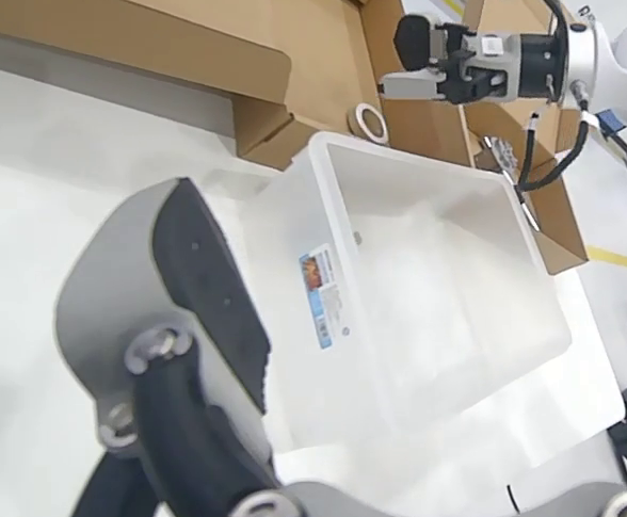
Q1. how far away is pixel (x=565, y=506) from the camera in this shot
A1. about 60 millimeters

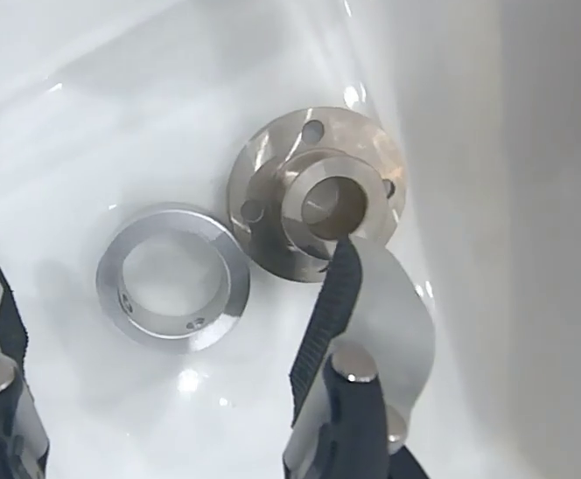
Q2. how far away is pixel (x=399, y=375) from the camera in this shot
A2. about 89 millimeters

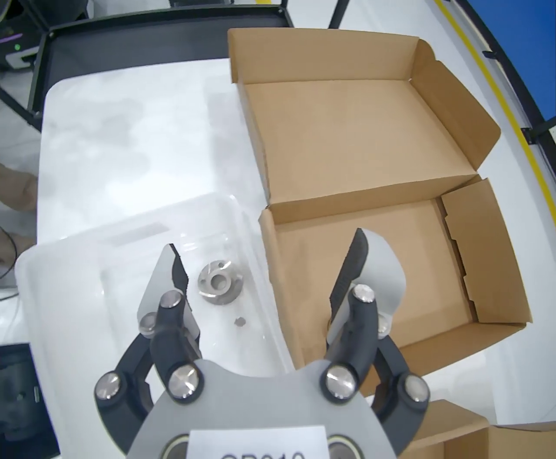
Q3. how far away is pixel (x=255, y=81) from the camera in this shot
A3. about 310 millimeters

